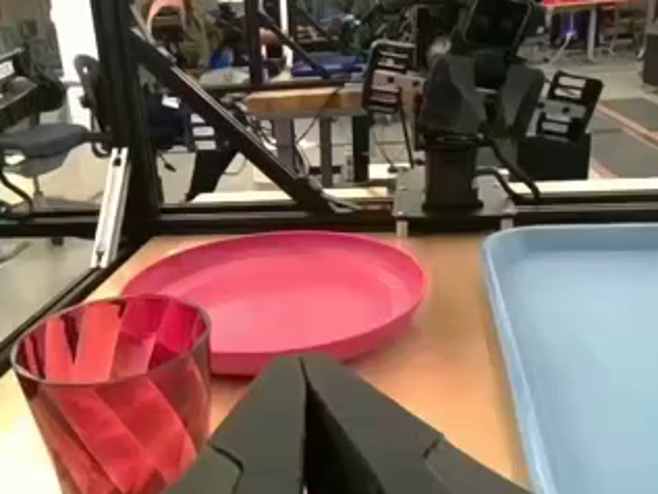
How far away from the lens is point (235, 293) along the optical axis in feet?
2.032

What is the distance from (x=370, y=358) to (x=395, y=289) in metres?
0.111

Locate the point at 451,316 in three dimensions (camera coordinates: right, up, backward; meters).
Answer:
(0.096, -0.056, -0.556)

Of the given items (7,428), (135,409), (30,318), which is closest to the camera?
(135,409)

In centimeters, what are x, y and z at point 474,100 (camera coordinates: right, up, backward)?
(11.4, 11.7, -56.2)

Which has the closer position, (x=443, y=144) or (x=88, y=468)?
(x=88, y=468)

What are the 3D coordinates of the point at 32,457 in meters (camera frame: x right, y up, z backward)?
(-0.184, -0.130, -0.391)

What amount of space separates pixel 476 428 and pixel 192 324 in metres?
0.195

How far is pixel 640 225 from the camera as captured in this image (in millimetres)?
682

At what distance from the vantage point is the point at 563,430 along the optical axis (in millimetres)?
403

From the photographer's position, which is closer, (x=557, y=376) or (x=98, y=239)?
(x=557, y=376)

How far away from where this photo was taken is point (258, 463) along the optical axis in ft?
0.220

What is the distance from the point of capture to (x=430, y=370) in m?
0.477

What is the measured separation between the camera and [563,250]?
0.674 m

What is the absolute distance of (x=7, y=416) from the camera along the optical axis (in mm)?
437

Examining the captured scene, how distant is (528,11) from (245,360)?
354mm

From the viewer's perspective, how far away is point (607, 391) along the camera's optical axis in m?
0.442

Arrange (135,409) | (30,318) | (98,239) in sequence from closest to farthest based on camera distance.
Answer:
1. (135,409)
2. (30,318)
3. (98,239)

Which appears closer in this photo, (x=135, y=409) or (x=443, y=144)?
(x=135, y=409)

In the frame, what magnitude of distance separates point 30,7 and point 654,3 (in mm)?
4546

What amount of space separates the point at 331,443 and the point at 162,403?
0.650 ft

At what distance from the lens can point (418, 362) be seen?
1.597 feet

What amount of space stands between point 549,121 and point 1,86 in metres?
0.647
